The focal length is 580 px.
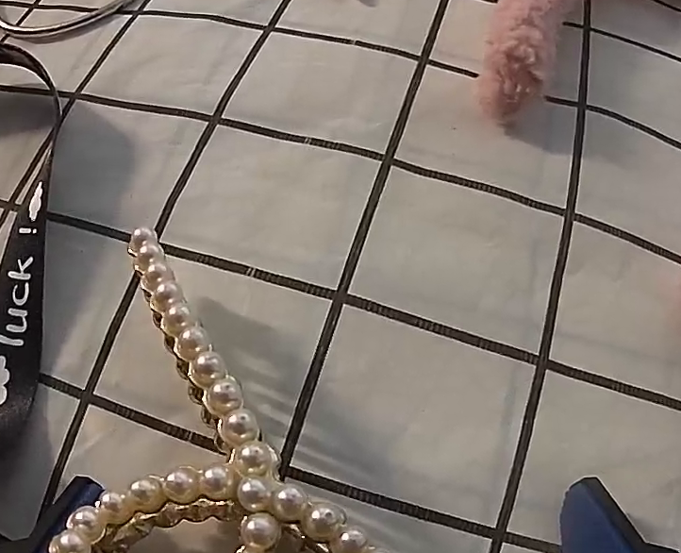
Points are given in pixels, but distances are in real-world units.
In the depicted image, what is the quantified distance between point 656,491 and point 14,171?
0.610 feet

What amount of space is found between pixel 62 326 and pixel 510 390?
104 millimetres

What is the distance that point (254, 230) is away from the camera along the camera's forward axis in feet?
0.45

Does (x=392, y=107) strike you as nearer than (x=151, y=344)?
No

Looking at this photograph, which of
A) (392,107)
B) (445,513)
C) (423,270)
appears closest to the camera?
(445,513)

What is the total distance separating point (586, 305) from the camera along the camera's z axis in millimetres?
130

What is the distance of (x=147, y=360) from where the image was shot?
125mm

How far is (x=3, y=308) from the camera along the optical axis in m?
0.13

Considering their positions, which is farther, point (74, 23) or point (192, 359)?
point (74, 23)

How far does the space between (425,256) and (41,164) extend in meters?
0.11

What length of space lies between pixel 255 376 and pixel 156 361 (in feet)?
0.07

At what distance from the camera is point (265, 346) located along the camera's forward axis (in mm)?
126

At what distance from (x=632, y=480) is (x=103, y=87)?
0.18 metres

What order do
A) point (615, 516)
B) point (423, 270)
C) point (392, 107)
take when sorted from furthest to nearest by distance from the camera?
point (392, 107)
point (423, 270)
point (615, 516)

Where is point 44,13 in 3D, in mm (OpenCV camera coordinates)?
(-105, -98, 176)

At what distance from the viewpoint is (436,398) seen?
12.1 centimetres

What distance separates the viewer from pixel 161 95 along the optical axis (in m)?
0.16

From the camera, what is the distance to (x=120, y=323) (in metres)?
0.13

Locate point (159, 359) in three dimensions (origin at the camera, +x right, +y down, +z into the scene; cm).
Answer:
(-4.0, 1.8, 12.5)

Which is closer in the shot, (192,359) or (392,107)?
(192,359)

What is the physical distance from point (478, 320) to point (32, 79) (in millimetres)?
153

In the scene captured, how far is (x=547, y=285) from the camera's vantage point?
0.13 meters

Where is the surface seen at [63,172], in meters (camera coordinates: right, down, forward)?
(-0.075, -0.030, 0.146)
